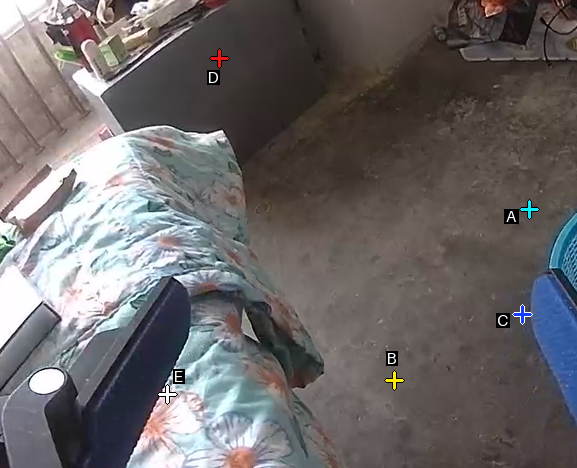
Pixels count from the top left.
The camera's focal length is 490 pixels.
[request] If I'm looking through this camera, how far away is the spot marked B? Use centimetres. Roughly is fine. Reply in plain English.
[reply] Somewhere near 75 cm.
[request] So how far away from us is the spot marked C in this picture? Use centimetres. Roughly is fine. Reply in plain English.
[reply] That's 72 cm.
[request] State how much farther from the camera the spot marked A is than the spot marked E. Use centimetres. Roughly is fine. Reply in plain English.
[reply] 55 cm farther.
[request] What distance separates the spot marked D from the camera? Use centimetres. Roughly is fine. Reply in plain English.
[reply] 117 cm.
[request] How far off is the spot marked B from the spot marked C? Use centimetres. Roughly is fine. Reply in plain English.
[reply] About 23 cm apart.
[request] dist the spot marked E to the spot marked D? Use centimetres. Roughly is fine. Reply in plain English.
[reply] They're about 104 cm apart.
